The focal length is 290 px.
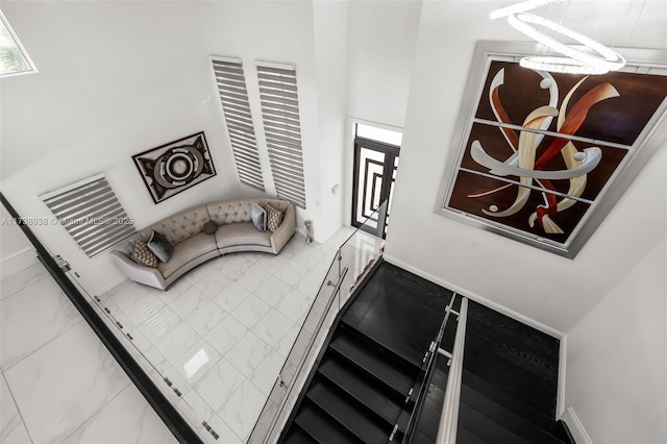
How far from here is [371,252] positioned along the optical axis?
4602mm

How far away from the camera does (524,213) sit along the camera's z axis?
117 inches

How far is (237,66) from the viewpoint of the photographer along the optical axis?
5.70 m

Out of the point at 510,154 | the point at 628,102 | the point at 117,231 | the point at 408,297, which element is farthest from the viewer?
the point at 117,231

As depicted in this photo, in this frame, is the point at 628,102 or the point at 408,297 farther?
the point at 408,297

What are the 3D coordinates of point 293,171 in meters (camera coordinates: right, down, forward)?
(-0.87, -1.10, 6.37)

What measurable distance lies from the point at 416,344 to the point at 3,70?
6.61 meters

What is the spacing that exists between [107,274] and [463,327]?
21.4 feet

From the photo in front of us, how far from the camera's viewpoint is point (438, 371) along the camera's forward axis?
138 inches

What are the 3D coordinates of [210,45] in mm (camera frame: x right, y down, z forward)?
(-2463, -3523, 5852)

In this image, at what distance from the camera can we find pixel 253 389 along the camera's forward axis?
4.59 m

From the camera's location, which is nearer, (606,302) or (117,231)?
(606,302)

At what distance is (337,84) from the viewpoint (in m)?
5.43

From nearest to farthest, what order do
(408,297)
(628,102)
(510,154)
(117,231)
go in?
1. (628,102)
2. (510,154)
3. (408,297)
4. (117,231)

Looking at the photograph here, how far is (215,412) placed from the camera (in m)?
4.35

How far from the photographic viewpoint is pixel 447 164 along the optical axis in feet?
10.3

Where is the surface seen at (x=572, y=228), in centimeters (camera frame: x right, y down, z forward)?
(228, 6, 280)

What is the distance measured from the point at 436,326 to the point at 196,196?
5.86 meters

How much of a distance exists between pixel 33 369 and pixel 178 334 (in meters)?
2.95

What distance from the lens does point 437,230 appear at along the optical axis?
3689 millimetres

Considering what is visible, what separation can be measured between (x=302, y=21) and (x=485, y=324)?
508 centimetres

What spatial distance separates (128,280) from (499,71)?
727cm

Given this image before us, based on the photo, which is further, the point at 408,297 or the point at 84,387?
the point at 408,297
